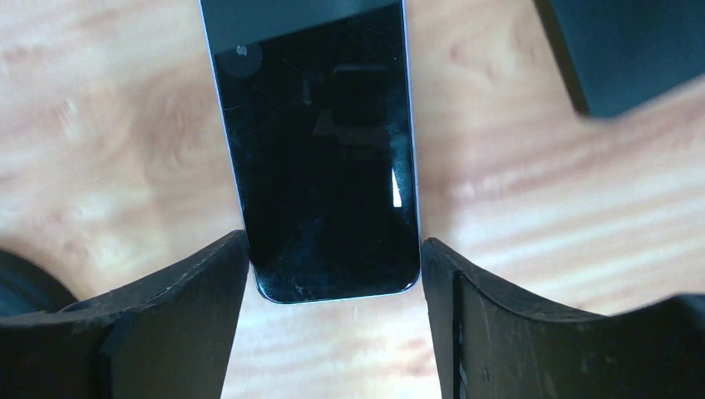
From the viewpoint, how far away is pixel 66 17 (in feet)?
0.45

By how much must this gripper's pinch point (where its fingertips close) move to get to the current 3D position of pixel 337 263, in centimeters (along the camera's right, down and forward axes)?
(0.1, 0.9, -0.2)

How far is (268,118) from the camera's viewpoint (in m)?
0.13

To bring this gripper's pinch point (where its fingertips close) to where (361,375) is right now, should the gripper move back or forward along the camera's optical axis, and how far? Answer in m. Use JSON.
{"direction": "forward", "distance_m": 0.022}

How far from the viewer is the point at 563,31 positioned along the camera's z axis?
0.13 m

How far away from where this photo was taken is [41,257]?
0.16 meters

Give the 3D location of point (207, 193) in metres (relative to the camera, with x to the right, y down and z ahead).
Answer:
(-0.060, -0.002, 0.151)

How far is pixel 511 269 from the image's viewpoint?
15.7cm

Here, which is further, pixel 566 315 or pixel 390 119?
pixel 390 119

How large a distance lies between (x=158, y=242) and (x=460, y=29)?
0.15 m

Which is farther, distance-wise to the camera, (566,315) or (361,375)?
(361,375)

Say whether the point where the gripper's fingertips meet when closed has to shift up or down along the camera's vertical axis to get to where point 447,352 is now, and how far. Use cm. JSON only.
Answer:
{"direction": "down", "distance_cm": 2.8}

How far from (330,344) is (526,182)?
0.11 m

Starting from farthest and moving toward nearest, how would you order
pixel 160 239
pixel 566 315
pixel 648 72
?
pixel 160 239 → pixel 648 72 → pixel 566 315

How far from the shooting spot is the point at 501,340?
66mm

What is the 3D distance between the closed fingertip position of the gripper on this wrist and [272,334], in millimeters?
58

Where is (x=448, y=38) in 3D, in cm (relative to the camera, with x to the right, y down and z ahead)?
(3.8, -6.0, 13.5)

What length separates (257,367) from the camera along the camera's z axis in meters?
0.17

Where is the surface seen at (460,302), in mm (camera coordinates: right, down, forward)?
(29, 27, 92)

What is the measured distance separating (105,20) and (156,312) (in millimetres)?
121

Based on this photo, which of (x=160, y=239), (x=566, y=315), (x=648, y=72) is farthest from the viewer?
(x=160, y=239)

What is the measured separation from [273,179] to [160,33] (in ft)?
0.23

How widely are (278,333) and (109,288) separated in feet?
0.26

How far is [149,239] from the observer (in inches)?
6.19

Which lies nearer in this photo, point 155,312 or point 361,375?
point 155,312

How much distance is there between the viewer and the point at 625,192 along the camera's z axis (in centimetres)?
14.7

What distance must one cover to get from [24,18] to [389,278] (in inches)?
6.90
